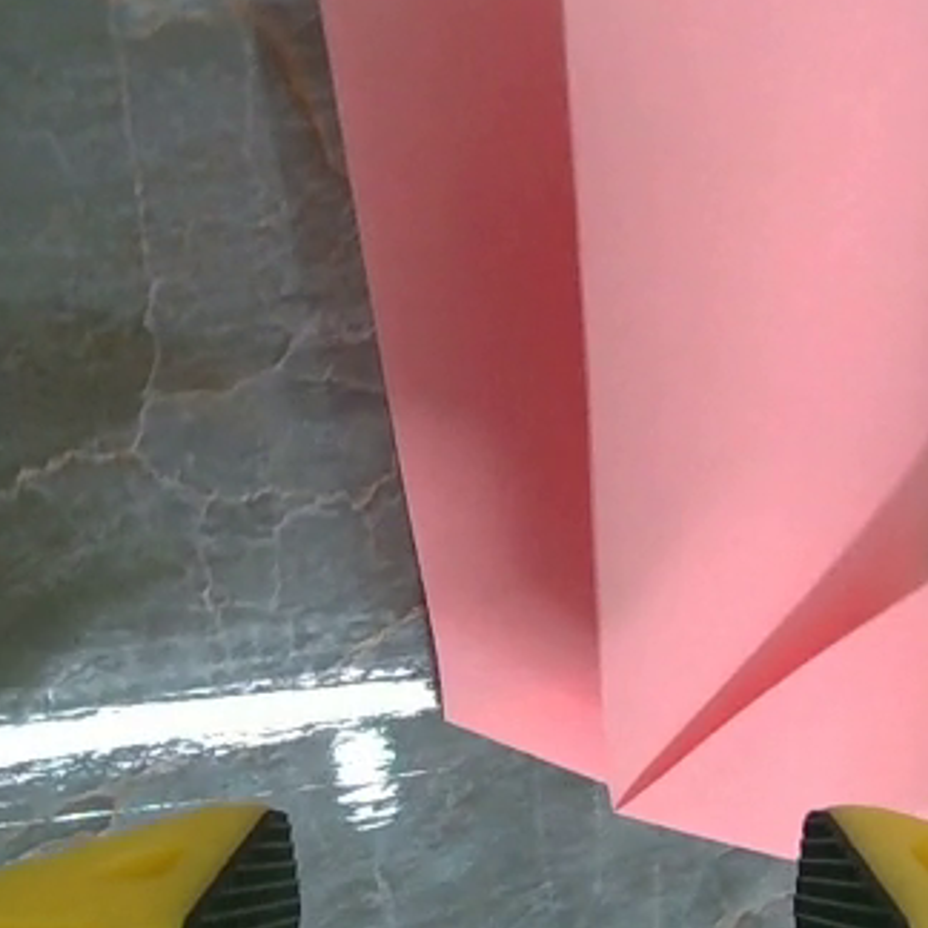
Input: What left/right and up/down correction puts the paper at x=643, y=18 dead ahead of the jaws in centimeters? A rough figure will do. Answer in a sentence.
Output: The sideways and vertical offset from the gripper's axis to the paper at x=643, y=18 is 1 cm right and 6 cm up.
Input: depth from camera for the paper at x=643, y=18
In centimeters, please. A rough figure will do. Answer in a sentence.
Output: From where the picture was taken, the paper at x=643, y=18 is about 12 cm away.
